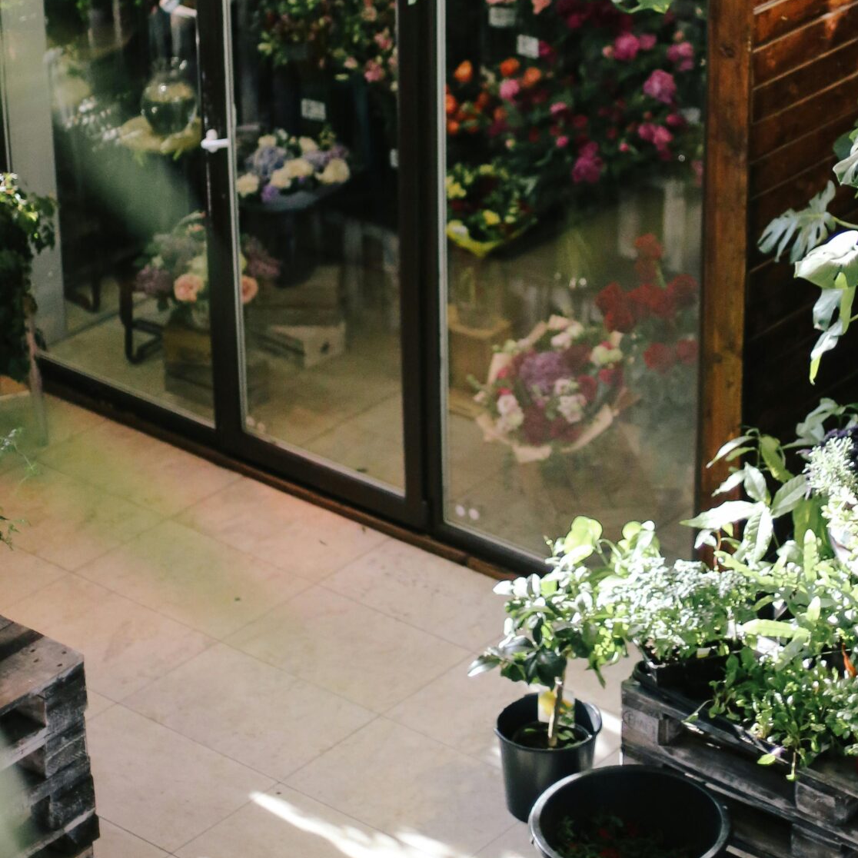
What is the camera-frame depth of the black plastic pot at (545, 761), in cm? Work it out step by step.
Edges: (525, 694), (525, 822)
Physical size across the line of sight ≈ 29.3 cm
Apparent size = 822 − 694 = 128 px
Focal length ≈ 2240 px
Distance from the camera = focal length × physical size ÷ apparent size = 2240 × 29.3 ÷ 128 = 512.8 cm
